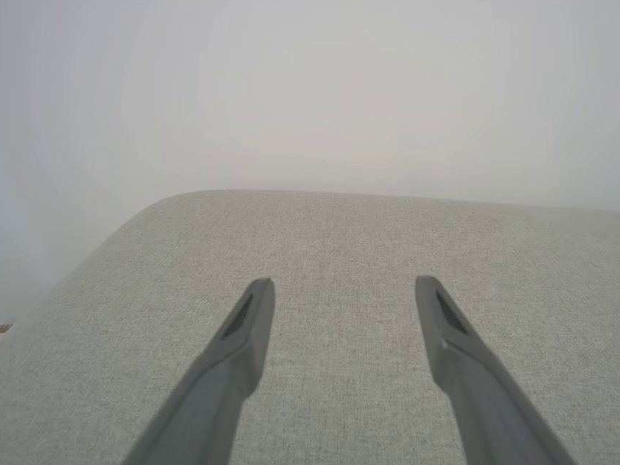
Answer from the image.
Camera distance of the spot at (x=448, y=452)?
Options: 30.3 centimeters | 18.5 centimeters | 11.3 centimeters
18.5 centimeters
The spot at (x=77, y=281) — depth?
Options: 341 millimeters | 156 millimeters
341 millimeters
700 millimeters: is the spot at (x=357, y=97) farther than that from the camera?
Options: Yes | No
No
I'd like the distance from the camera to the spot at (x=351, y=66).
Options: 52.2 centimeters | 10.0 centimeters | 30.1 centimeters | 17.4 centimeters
52.2 centimeters
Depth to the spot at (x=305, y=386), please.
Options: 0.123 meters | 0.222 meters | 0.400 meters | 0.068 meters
0.222 meters
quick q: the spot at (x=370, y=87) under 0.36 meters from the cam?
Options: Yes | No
No
